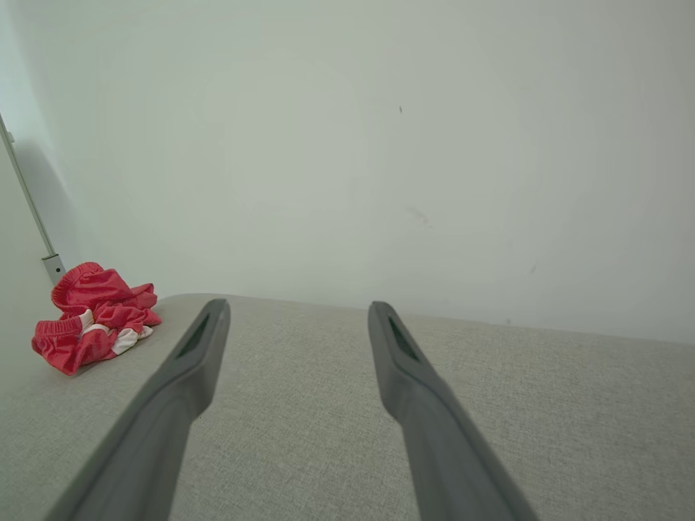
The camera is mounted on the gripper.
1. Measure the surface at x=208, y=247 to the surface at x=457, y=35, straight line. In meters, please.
~0.641 meters.
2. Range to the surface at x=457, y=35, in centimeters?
~48.3 centimeters.
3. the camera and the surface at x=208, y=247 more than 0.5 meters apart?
Yes.
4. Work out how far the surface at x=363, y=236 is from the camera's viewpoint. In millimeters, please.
~646 millimeters.
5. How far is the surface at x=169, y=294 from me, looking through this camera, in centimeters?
~95.3 centimeters.
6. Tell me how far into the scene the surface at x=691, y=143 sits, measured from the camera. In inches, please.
~17.3 inches.
